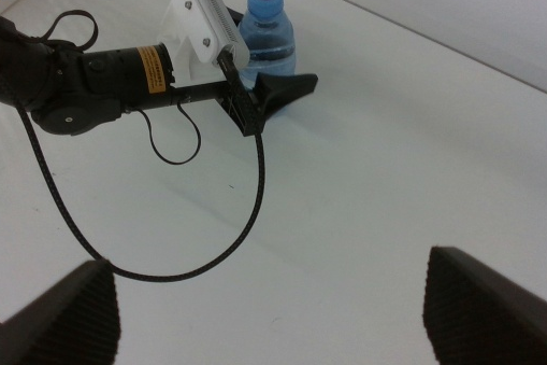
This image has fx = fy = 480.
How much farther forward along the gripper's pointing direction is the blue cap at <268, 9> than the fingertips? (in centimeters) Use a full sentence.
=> In the gripper's forward direction, the gap from the tips to the blue cap at <268, 9> measures 37.7 centimeters.
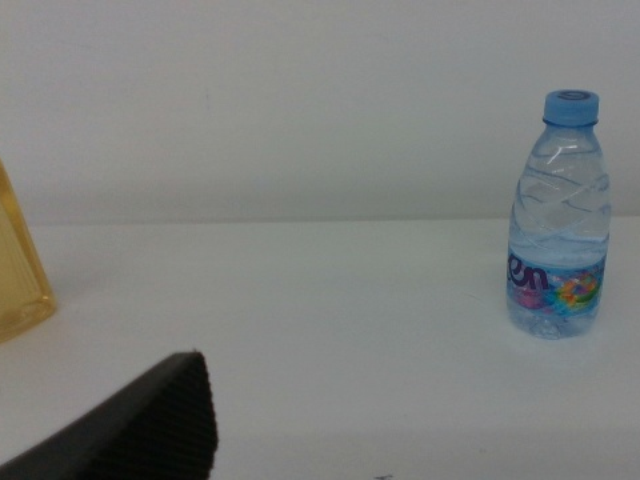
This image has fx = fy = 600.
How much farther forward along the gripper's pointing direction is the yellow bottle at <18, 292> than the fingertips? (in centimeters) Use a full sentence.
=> In the gripper's forward direction, the gap from the tips to the yellow bottle at <18, 292> measures 30.8 centimeters.
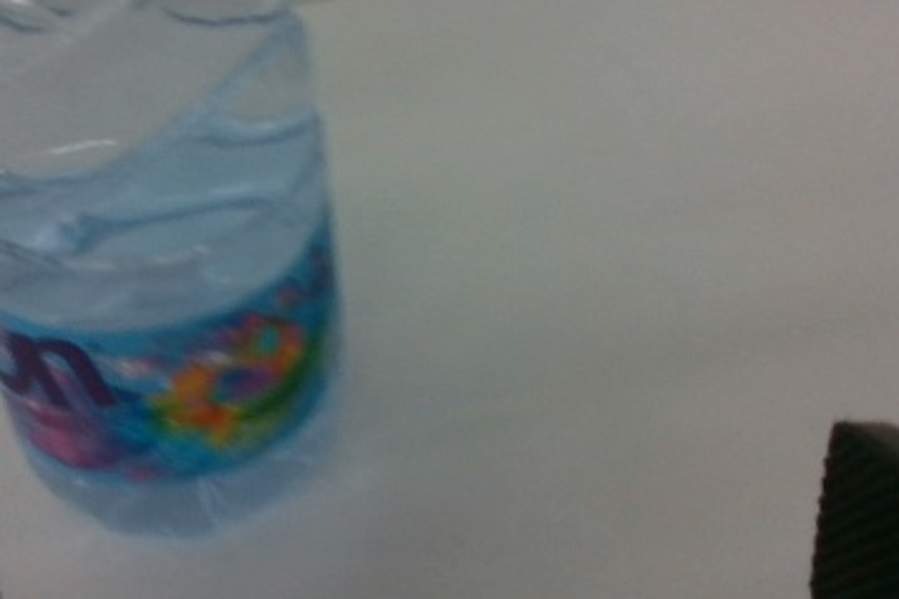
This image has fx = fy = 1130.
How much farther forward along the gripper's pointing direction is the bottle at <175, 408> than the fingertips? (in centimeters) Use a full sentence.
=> In the gripper's forward direction, the gap from the tips to the bottle at <175, 408> measures 5.9 centimeters.
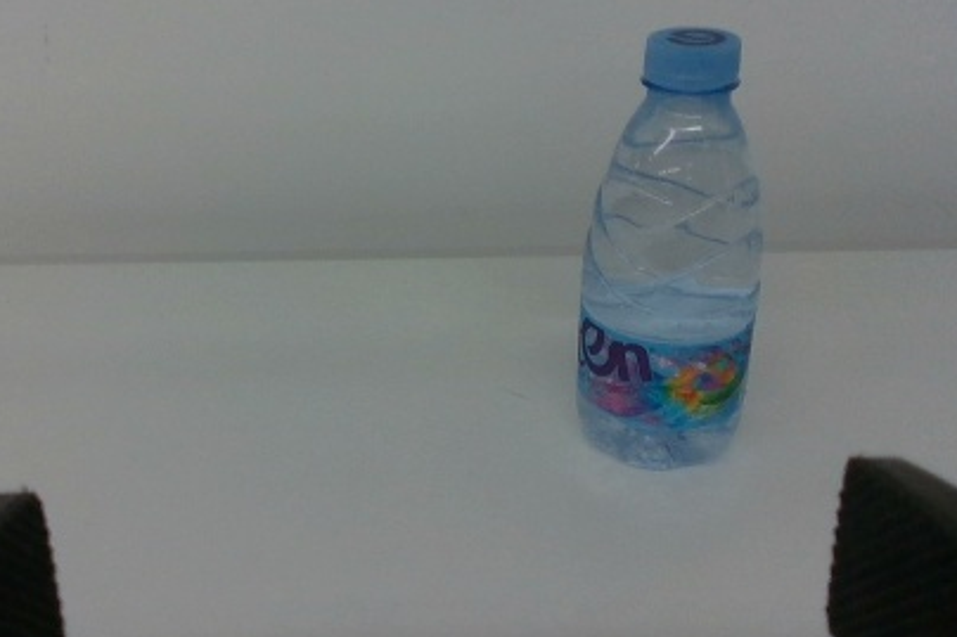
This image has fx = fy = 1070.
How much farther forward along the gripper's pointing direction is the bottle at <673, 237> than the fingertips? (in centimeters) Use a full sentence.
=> In the gripper's forward direction, the gap from the tips to the bottle at <673, 237> measures 25.7 centimeters.
